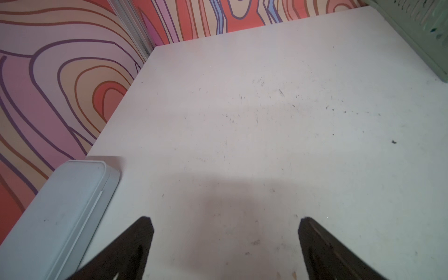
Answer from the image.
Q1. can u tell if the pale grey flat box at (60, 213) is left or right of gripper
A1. left

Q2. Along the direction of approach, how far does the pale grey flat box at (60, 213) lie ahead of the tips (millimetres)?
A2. 61

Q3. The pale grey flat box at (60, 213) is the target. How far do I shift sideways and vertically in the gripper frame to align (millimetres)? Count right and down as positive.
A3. [-187, 64]

